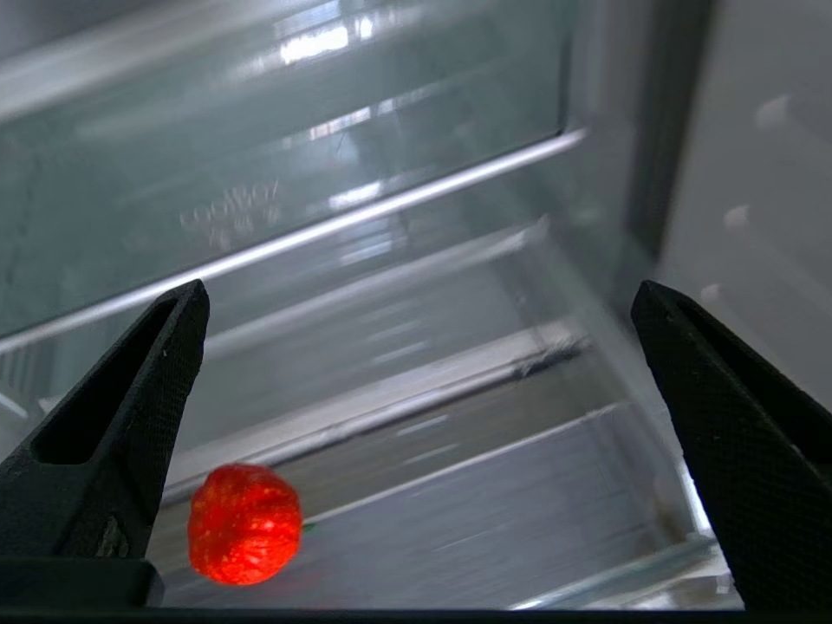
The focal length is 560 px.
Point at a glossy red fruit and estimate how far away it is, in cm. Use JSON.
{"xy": [246, 512], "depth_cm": 39.1}
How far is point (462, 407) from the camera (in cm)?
52.5
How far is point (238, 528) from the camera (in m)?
0.389
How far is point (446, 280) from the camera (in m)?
0.523
